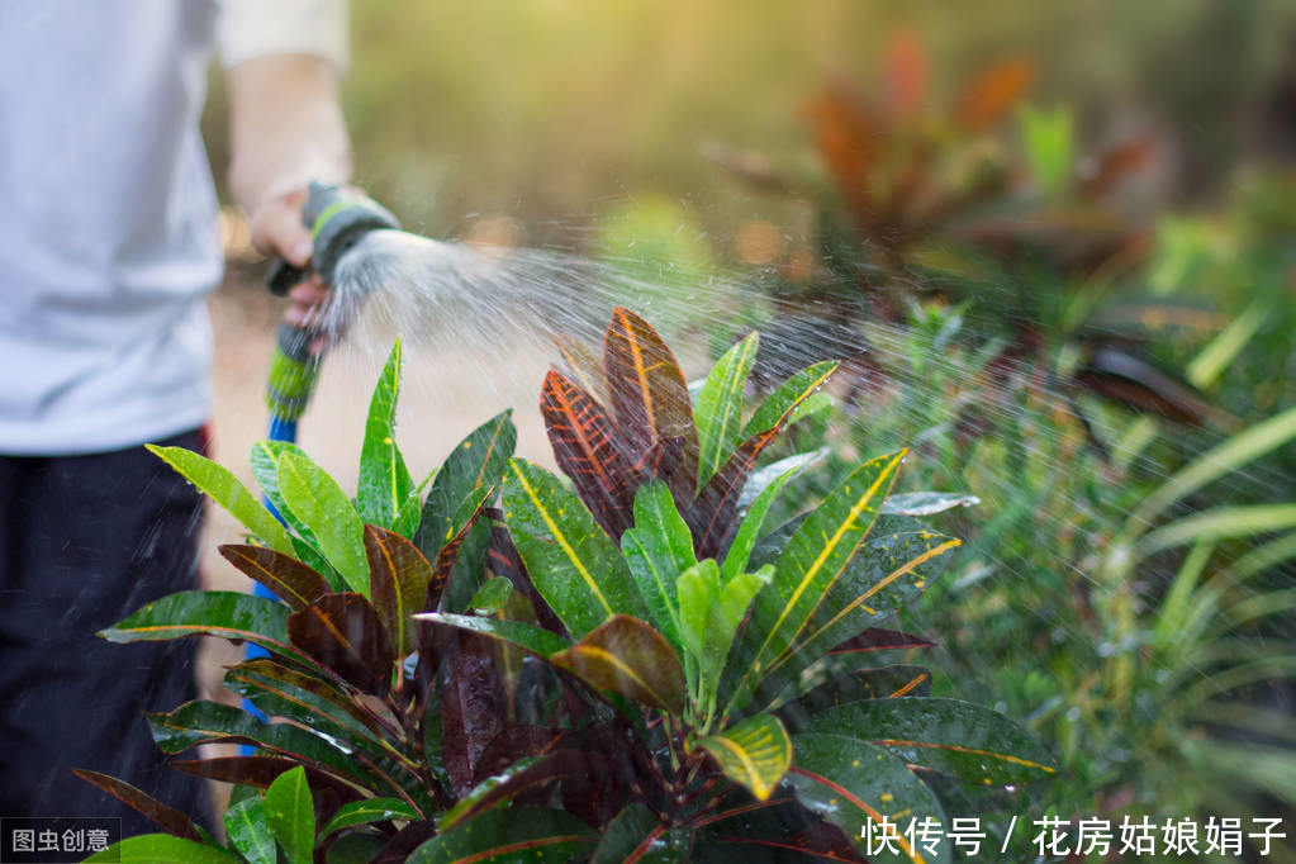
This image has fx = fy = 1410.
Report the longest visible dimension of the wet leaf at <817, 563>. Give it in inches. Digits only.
6.3
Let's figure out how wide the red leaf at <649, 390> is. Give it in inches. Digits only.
1.7
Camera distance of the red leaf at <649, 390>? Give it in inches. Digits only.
31.9
